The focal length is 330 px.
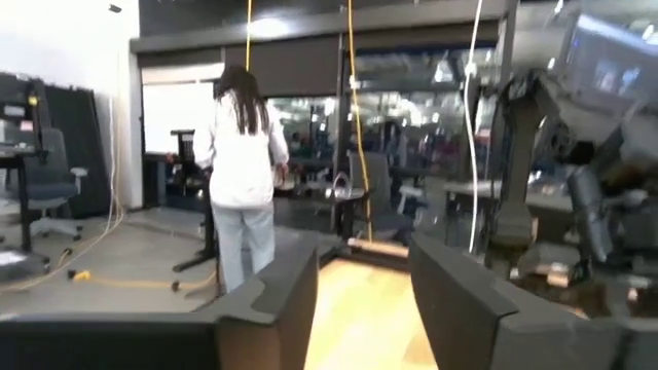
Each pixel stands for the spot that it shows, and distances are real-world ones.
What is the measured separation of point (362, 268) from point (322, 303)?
0.200 meters

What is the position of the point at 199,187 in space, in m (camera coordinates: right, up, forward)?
(-1.019, 0.007, 2.559)

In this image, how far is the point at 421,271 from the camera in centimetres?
9.3

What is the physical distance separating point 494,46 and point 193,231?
143.90 inches

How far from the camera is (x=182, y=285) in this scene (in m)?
2.599

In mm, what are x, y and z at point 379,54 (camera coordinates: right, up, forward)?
(467, 1307, 3250)

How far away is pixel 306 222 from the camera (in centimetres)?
412.5

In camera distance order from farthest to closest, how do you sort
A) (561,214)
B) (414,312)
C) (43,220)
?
(43,220) > (561,214) > (414,312)

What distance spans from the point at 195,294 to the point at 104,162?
2905 millimetres

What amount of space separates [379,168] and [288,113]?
142.0cm

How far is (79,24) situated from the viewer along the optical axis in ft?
13.074

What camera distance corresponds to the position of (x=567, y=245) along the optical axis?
0.894 m

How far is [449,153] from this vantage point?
3.122 meters

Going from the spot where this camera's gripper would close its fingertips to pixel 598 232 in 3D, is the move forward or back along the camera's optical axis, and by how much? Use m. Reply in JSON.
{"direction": "forward", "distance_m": 0.233}

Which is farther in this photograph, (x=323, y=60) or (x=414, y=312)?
(x=323, y=60)

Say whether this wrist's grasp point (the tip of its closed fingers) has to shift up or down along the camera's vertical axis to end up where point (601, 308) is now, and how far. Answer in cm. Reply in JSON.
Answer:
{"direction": "down", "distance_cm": 9.1}

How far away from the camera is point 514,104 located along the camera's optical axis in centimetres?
60.4

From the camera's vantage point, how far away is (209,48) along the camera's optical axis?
3894mm

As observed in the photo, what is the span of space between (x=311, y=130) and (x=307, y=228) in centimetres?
122.5

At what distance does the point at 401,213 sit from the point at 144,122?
3585mm

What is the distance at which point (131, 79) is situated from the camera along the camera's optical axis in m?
4.331

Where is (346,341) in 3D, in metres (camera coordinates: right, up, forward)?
(0.022, -0.228, 0.493)

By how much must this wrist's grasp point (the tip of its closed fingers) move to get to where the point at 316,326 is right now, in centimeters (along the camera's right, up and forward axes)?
(-3.6, -20.1, 41.9)

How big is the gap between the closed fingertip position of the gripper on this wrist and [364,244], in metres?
0.845

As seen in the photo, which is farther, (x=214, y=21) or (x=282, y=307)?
(x=214, y=21)

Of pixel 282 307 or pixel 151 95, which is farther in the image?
pixel 151 95

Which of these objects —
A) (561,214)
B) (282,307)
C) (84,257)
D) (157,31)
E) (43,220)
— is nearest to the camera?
(282,307)
